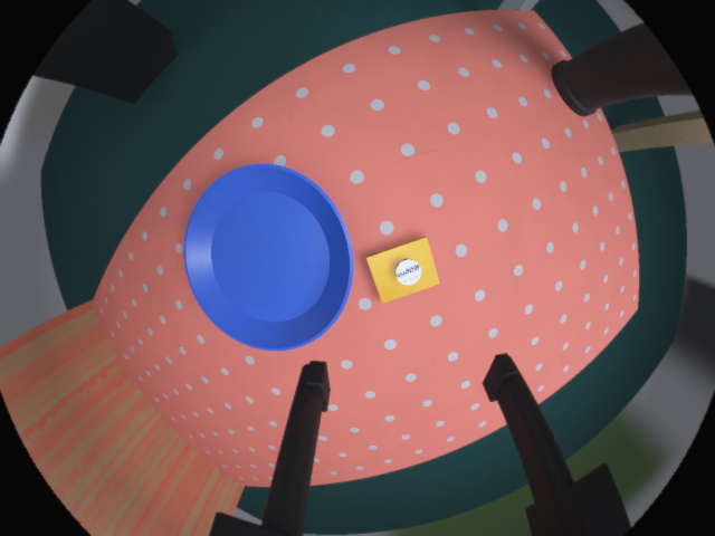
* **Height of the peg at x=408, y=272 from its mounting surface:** 0.6 centimeters
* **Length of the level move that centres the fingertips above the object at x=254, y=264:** 14.0 centimeters
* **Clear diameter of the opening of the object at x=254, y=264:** 19.0 centimeters
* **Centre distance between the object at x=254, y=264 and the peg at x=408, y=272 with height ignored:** 15.1 centimeters
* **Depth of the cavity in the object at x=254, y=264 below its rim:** 2.3 centimeters
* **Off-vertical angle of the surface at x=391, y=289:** 90°
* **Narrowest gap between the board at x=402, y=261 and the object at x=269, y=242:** 1.9 centimeters
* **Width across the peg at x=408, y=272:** 2.5 centimeters
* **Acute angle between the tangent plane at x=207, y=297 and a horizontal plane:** 46°
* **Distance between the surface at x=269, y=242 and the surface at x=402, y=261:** 13.8 centimeters
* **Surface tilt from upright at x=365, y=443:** 90°
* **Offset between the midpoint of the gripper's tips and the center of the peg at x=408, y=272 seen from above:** 2.9 centimeters
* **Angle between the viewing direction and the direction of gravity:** 13°
